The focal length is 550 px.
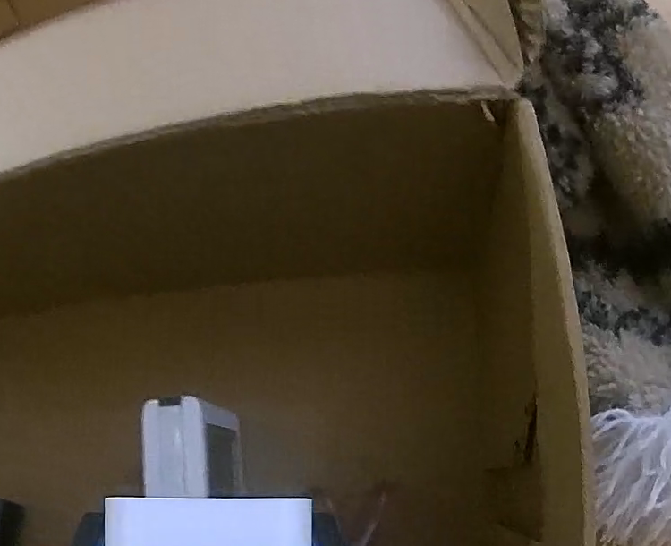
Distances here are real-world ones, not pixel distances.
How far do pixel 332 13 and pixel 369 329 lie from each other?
113 mm

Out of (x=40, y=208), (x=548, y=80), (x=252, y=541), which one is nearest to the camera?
(x=252, y=541)

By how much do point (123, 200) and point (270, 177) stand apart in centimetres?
4.3

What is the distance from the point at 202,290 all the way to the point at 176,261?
28mm

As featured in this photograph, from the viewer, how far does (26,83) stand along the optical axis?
174 millimetres

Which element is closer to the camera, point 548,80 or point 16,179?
point 16,179

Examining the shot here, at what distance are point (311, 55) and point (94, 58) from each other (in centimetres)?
8.5

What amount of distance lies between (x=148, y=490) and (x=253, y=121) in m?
0.111

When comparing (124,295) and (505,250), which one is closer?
(505,250)

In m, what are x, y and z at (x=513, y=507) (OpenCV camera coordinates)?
(0.053, 0.063, 0.142)

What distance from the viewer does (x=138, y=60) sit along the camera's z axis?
160 mm

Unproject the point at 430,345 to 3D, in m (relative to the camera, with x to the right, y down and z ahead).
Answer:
(0.036, 0.026, 0.201)

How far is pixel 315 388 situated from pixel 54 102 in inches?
5.31

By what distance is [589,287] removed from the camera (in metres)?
0.215

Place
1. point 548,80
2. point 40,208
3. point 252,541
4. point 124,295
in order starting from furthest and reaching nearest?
point 124,295
point 548,80
point 40,208
point 252,541

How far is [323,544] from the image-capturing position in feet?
0.317

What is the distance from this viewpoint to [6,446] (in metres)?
0.206

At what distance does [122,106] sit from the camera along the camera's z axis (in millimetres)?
137

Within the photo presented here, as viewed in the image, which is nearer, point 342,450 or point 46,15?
point 342,450

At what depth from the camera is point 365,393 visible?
0.197 m

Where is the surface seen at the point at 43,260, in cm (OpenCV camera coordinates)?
(-10.3, -0.8, 17.8)

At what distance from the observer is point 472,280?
0.205 m

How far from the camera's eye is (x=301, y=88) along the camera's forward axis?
12.7 centimetres
